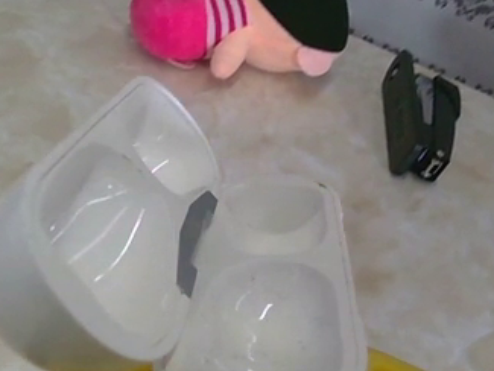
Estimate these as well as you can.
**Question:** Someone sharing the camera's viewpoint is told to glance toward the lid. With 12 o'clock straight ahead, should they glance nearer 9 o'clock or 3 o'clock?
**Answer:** 9 o'clock

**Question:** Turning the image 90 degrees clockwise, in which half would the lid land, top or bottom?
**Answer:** Top

